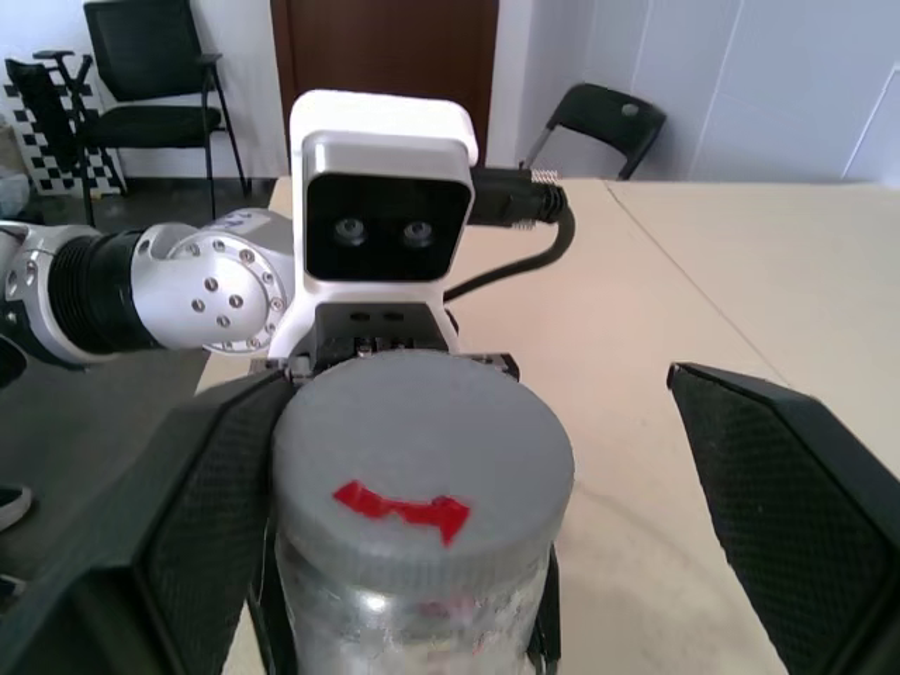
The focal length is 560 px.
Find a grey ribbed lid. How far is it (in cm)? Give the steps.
Location: (421, 487)
Endpoints: (274, 472), (573, 472)
Size in the image = 573 - 274 = 299 px
Real size: about 4.3 cm
Distance from the camera = focal length * real size / size in the image = 560 * 4.3 / 299 = 8.1 cm
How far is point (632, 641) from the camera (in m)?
0.234
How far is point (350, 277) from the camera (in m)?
0.156
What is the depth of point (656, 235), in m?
0.576
